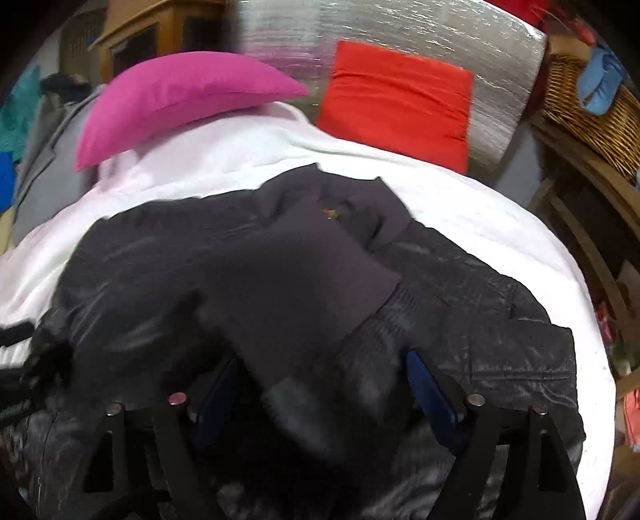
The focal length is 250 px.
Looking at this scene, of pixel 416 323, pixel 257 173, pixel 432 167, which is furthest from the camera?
pixel 432 167

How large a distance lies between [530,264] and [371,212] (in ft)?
0.88

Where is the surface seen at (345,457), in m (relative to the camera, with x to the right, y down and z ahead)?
(0.010, 0.083, 0.094)

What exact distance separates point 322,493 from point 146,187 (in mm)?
454

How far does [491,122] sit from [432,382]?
84.7 cm

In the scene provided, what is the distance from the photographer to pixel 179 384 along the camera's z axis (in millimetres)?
102

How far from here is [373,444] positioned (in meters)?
0.10

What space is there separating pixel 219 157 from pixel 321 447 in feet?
1.30

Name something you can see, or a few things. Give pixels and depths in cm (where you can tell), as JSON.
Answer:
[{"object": "dark sleeve", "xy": [304, 280], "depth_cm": 14.2}, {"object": "blanket", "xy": [460, 208], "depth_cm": 32.3}, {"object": "wicker basket", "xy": [605, 135]}]

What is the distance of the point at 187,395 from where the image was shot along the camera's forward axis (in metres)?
0.07

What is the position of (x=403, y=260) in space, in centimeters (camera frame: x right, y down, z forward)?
(6.5, -1.7, 19.6)

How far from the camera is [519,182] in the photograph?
655 mm

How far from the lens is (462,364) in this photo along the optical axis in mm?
140

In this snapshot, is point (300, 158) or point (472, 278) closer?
point (472, 278)

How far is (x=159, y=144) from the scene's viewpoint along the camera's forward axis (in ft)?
1.03

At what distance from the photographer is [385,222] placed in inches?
8.88

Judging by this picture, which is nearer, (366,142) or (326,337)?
(326,337)

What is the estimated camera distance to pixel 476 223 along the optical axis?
0.997 feet
